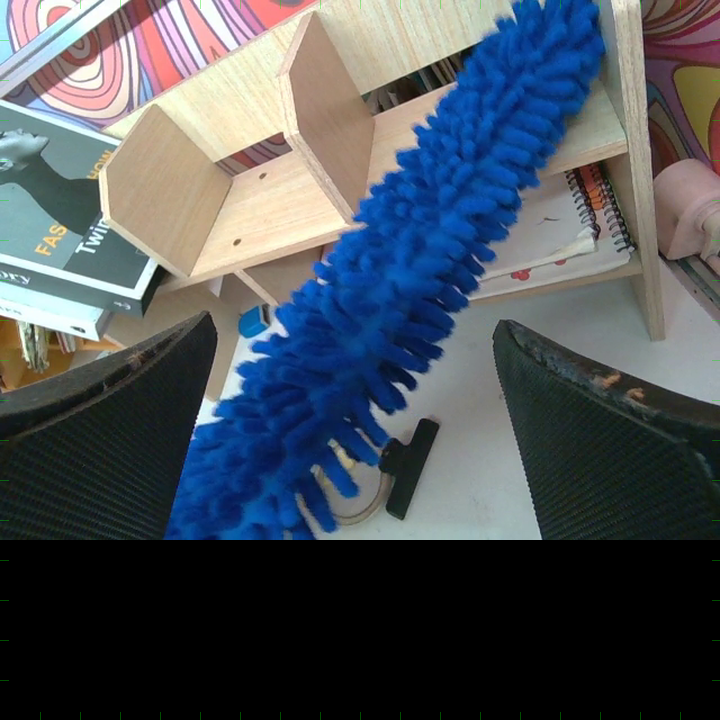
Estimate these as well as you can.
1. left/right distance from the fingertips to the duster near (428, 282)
right 33 mm
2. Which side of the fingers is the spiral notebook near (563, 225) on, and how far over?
right 174 mm
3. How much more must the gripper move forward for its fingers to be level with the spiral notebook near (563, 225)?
194 mm
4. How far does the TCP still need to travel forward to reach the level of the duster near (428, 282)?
45 mm
